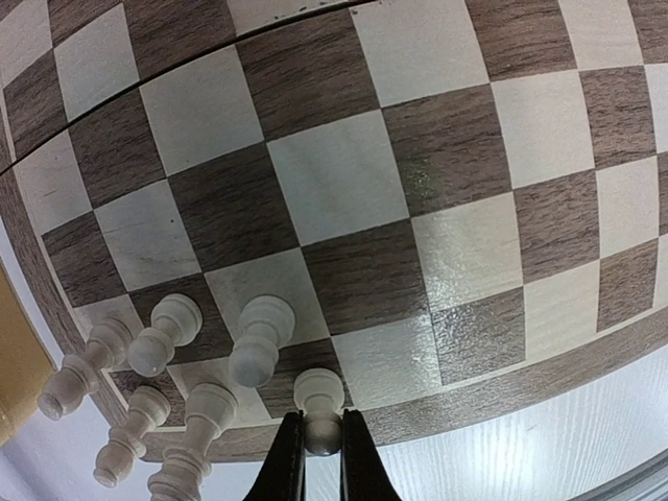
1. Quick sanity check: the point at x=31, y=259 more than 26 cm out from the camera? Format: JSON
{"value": false}
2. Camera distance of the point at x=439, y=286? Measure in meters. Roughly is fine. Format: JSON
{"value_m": 0.10}
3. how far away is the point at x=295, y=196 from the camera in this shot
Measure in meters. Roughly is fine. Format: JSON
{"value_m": 0.09}
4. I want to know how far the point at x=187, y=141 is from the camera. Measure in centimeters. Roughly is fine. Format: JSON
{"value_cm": 9}
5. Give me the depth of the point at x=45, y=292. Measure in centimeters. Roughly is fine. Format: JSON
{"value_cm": 11}
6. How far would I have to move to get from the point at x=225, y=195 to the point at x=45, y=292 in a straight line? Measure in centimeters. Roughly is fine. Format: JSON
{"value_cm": 9}
